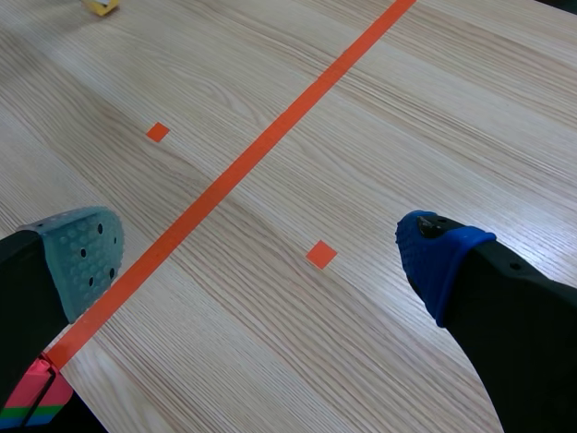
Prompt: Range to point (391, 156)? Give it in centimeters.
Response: About 35.0 cm

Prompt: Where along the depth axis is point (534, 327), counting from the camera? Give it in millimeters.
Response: About 67 mm

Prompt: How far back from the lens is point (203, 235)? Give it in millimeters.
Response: About 334 mm

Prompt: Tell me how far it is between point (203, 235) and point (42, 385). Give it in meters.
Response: About 0.172 m

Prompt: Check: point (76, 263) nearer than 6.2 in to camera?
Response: Yep

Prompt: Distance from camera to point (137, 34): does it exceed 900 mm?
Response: Nope

